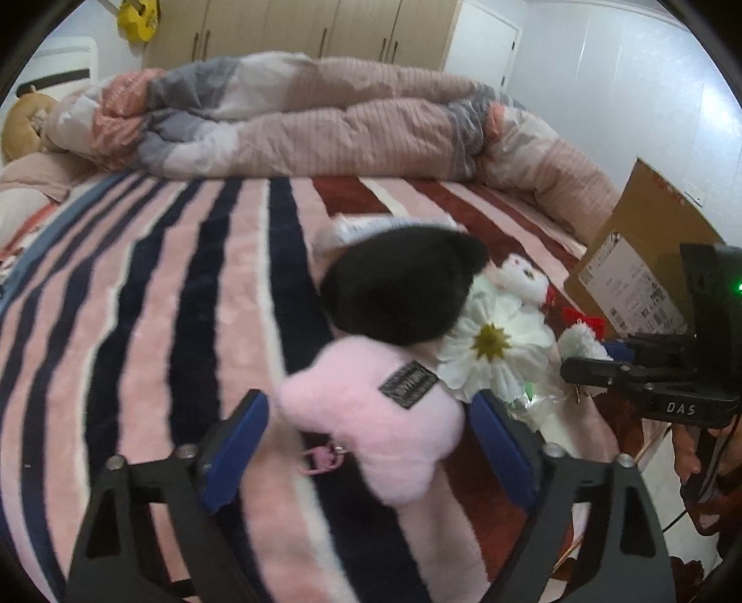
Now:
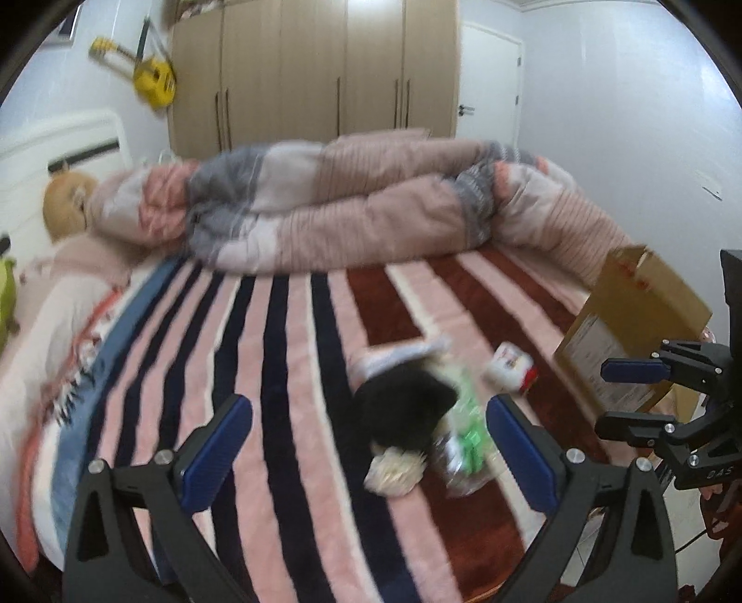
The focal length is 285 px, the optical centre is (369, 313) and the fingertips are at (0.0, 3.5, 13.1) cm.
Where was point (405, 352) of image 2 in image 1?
[401, 220]
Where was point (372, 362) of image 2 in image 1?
[350, 227]
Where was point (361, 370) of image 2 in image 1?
[333, 238]
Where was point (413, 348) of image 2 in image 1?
[413, 221]
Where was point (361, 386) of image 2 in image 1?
[333, 262]
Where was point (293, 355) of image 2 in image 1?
[235, 244]
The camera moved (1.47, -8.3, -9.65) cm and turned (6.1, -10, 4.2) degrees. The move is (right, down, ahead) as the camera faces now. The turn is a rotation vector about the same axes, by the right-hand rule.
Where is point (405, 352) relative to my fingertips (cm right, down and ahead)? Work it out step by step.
Same point in image 1: (401, 220)
Lens distortion: small
Corrected for the turn = (401, 220) rotated by (-6.1, 10, -4.2) degrees = (445, 246)
Parallax in y = 246 - 352 = -106 px
Pixels from centre = 246 - 313 = -67 px
Depth = (focal length × move down - pixels from centre × move ahead) / parallax = (285 × (-8.3) - (-67) × (-9.65)) / (-106) = (-2365.5 - 646.55) / (-106) = -3012.05 / (-106) = 28.4 cm
Right of the camera = (x - centre x) × depth / focal length = (405 - 369) × 28.4 / 285 = 3.6 cm
Down from the camera = (y - centre y) × depth / focal length = (352 - 313) × 28.4 / 285 = 3.9 cm
From the fingertips = (right, down, depth) - fingertips = (3.6, 3.9, 28.4) - (0.0, 3.5, 13.1) = (3.6, 0.4, 15.3) cm
Between the fingers? no
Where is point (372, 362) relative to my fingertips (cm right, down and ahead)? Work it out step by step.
Same point in image 1: (350, 227)
Lens distortion: small
Corrected for the turn = (350, 227) rotated by (-6.1, 10, -4.2) degrees = (395, 259)
Parallax in y = 259 - 362 = -103 px
Pixels from centre = 259 - 313 = -54 px
Depth = (focal length × move down - pixels from centre × move ahead) / parallax = (285 × (-8.3) - (-54) × (-9.65)) / (-103) = (-2365.5 - 521.1) / (-103) = -2886.6 / (-103) = 28.0 cm
Right of the camera = (x - centre x) × depth / focal length = (372 - 369) × 28.0 / 285 = 0.3 cm
Down from the camera = (y - centre y) × depth / focal length = (362 - 313) × 28.0 / 285 = 4.8 cm
From the fingertips = (right, down, depth) - fingertips = (0.3, 4.8, 28.0) - (0.0, 3.5, 13.1) = (0.3, 1.3, 14.9) cm
Between the fingers? no
